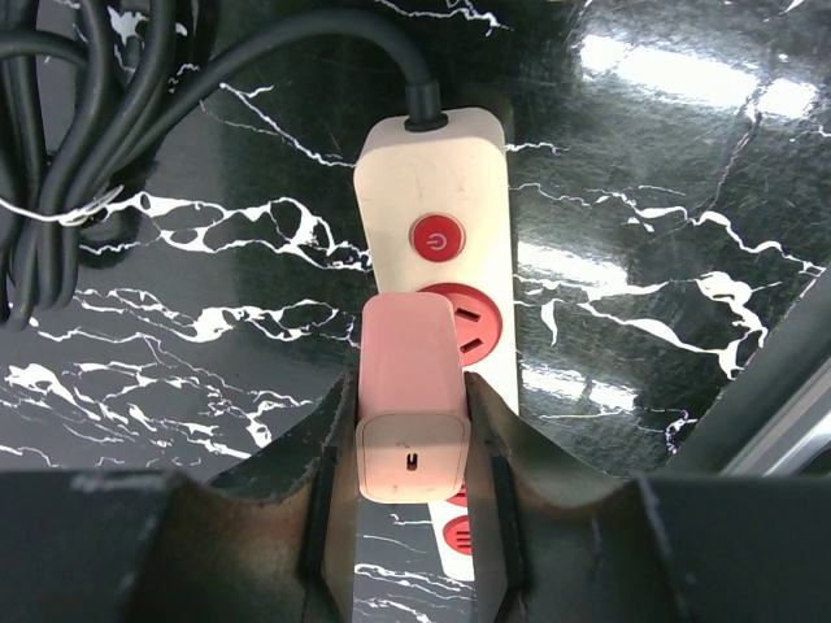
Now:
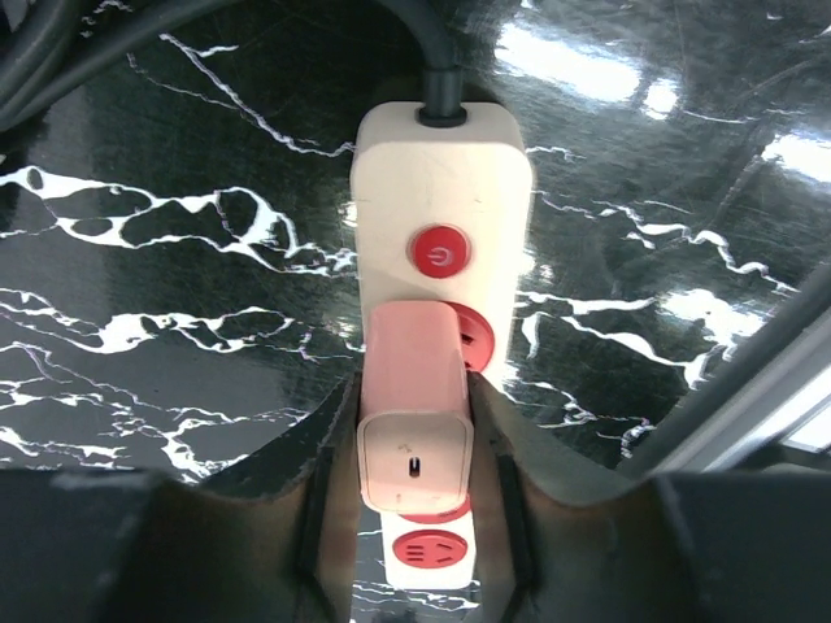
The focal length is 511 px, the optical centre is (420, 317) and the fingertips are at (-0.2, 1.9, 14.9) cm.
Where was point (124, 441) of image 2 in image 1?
[217, 421]
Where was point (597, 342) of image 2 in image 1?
[619, 328]
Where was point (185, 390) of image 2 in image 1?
[260, 374]
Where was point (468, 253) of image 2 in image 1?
[461, 237]
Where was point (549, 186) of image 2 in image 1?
[543, 178]
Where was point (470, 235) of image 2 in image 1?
[461, 221]
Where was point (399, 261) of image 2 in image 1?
[403, 250]
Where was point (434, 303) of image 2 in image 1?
[427, 293]
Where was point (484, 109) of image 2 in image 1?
[464, 113]
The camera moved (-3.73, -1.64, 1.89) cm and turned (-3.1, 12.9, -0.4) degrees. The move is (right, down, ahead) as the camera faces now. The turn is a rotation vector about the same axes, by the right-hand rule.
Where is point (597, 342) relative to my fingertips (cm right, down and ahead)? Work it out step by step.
Same point in image 1: (619, 328)
Lens distortion: small
With the camera's turn undone = (619, 328) rotated by (3.1, -12.9, 0.4) degrees = (495, 301)
Shift in x = 495 - 597 = -102 px
Pixels from centre = 495 - 420 = 75 px
Depth = (focal length · move right - pixels from centre · move ahead) / shift = (511 · (-3.73) - 75 · 1.89) / (-102) = (-1906.03 - 141.75) / (-102) = -2047.78 / (-102) = 20.1 cm
Right of the camera = (x - centre x) · depth / focal length = (597 - 420) · 20.1 / 511 = 7.0 cm
Down from the camera = (y - centre y) · depth / focal length = (342 - 317) · 20.1 / 511 = 1.0 cm
From the fingertips = (right, down, depth) - fingertips = (7.0, 1.0, 20.1) - (-0.2, 1.9, 14.9) = (7.2, -0.9, 5.2) cm
Would the fingertips close on that exact spot? no
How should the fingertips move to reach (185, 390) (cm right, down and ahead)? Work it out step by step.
Same point in image 1: (260, 374)
Lens distortion: small
With the camera's turn undone = (260, 374) rotated by (3.1, -12.9, 0.4) degrees = (122, 349)
Shift in x = 122 - 185 = -63 px
Pixels from centre = 122 - 420 = -298 px
Depth = (focal length · move right - pixels from centre · move ahead) / shift = (511 · (-3.73) - (-298) · 1.89) / (-63) = (-1906.03 - (-563.22)) / (-63) = -1342.81 / (-63) = 21.3 cm
Right of the camera ≈ -10.0 cm
Down from the camera ≈ 3.1 cm
From the fingertips = (right, down, depth) - fingertips = (-10.0, 3.1, 21.3) - (-0.2, 1.9, 14.9) = (-9.8, 1.2, 6.4) cm
Would the fingertips close on that exact spot? no
